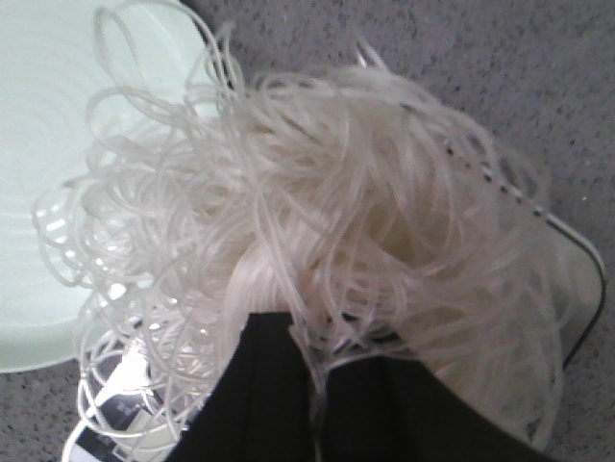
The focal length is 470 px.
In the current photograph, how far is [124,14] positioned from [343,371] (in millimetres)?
192

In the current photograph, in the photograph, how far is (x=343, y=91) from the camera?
5.45 inches

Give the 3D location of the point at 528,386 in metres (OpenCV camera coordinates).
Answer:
(0.089, 0.066, 0.191)

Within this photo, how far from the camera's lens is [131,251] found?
167 mm

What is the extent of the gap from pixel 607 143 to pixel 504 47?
69 millimetres

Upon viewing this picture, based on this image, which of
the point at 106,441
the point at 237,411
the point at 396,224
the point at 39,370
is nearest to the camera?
the point at 237,411

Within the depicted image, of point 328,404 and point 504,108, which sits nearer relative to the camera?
point 328,404

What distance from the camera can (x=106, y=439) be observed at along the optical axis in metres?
0.192

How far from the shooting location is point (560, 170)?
232 mm

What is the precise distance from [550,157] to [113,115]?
20.6cm

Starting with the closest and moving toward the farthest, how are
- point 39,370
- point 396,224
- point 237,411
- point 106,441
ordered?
point 237,411, point 396,224, point 106,441, point 39,370

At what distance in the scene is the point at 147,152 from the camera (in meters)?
0.189

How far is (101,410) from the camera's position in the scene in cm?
19.2

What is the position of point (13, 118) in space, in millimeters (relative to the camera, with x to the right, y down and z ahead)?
(-130, -45, 213)

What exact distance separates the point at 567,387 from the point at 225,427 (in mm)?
211

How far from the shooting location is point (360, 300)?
0.104m

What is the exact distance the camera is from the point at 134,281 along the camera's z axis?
171mm

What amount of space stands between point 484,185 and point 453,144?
0.154 ft

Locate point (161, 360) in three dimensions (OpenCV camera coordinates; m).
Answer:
(-0.046, 0.045, 0.153)

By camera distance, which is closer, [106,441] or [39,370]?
[106,441]

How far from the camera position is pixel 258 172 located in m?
0.125

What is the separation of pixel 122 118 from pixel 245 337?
151 millimetres

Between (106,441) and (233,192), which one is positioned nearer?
(233,192)
